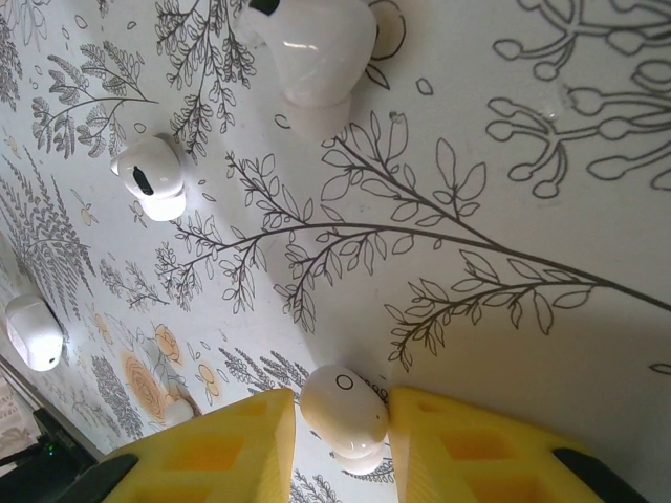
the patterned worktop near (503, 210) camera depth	0.062m
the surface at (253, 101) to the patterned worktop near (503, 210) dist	0.057m
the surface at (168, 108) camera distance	0.109m
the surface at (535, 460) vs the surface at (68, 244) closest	the surface at (535, 460)
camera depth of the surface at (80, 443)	0.381m
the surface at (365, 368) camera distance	0.095m
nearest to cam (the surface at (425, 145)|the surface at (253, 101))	the surface at (425, 145)
